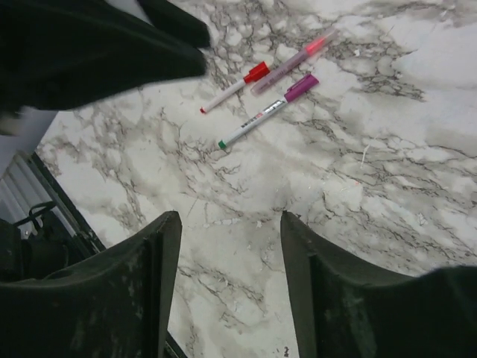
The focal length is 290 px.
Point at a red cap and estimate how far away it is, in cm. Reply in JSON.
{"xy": [261, 70], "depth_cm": 36.5}
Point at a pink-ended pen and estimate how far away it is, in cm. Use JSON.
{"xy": [315, 45], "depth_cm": 34.1}
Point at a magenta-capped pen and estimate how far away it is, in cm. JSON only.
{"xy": [308, 81], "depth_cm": 33.3}
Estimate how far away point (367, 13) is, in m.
0.330
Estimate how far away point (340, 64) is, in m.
0.331
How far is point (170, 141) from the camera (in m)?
0.421
